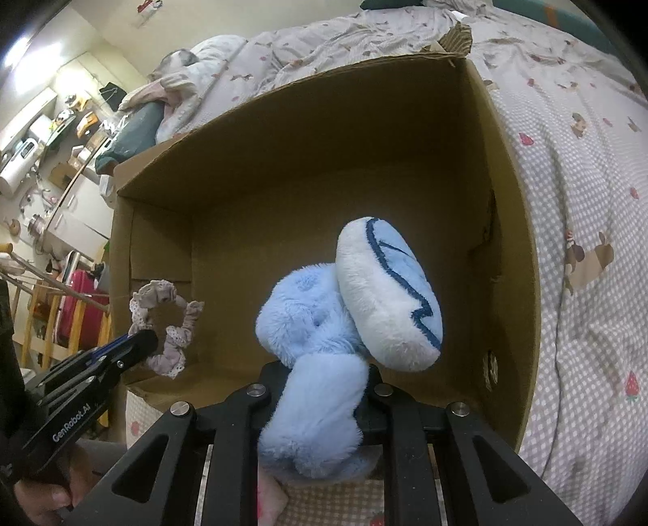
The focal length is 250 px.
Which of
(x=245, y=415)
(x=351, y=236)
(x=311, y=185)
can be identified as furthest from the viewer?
(x=311, y=185)

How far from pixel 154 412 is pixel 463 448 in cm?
34.0

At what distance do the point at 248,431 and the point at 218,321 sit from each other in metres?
0.194

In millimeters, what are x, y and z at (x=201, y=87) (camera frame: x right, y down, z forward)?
(-310, -499, 440)

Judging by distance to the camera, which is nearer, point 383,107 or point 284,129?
point 383,107

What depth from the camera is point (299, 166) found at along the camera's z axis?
18.2 cm

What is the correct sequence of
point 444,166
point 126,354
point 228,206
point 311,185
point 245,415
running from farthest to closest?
point 228,206 → point 311,185 → point 444,166 → point 126,354 → point 245,415

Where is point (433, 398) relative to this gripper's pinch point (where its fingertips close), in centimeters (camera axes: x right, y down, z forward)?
(7.4, 4.2, 1.2)

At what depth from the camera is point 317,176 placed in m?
0.200

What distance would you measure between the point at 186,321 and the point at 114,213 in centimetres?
12.8

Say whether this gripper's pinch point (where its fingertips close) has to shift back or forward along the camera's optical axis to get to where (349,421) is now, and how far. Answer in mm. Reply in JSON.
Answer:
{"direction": "back", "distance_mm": 61}

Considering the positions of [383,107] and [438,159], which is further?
[438,159]

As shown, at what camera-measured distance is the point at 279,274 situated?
211 millimetres

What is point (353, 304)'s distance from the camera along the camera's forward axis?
8.0 cm

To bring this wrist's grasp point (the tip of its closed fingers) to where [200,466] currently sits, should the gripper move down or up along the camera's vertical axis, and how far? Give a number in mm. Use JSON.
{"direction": "down", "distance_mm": 23}

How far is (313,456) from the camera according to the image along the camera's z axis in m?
0.061

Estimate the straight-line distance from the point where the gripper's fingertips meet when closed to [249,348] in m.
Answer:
0.113

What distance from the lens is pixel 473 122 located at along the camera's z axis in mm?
85

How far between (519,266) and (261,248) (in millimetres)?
198

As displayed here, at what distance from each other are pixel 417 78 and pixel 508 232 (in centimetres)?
8.4

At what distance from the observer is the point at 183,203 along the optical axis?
0.721 feet

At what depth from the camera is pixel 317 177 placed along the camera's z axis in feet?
0.657

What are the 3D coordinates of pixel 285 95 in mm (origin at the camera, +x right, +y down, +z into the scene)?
(-19, -95, 101)

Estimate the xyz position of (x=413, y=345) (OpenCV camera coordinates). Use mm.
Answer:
(26, 19, 66)

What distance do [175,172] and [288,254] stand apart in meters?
0.119

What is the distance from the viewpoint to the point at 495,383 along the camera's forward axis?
0.099 m

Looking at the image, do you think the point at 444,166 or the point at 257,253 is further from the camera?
the point at 257,253
